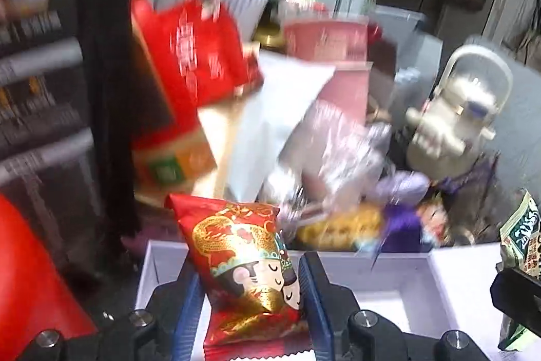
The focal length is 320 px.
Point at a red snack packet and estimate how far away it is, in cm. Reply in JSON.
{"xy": [238, 252], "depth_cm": 9.9}
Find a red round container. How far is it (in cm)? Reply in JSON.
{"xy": [4, 284], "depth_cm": 7.4}
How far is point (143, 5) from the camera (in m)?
0.143
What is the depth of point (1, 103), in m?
0.112
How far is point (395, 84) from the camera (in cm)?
37.3
